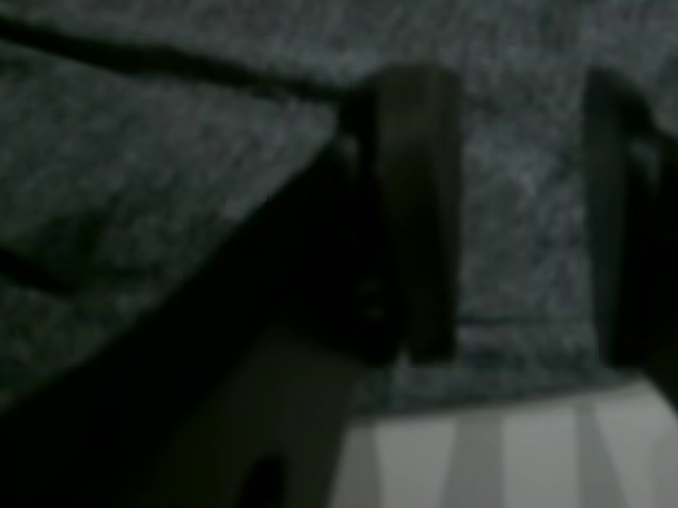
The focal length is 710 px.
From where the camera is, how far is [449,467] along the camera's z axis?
0.611 ft

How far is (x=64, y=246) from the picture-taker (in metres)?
0.20

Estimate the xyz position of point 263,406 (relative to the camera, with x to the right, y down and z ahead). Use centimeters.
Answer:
(-0.6, 1.4, 7.3)

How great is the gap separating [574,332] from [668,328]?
0.10 meters

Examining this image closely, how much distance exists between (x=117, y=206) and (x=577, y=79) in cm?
12.1

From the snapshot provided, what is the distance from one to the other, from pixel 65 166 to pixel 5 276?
0.03 m

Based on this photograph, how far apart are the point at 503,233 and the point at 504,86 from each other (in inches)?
1.63

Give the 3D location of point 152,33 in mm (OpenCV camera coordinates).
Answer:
(-47, -59, 200)

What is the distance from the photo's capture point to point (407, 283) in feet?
0.30

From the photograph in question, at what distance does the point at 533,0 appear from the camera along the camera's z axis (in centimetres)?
18.6

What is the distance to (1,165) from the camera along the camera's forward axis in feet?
0.66

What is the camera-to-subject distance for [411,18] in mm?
191

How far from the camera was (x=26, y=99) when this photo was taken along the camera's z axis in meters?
0.20

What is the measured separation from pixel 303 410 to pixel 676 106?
0.15m

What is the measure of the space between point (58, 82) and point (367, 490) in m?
0.13

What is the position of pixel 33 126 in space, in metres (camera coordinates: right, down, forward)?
(-0.073, -0.033, 0.199)

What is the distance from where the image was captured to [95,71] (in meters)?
0.20

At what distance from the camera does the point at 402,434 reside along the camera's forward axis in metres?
0.19
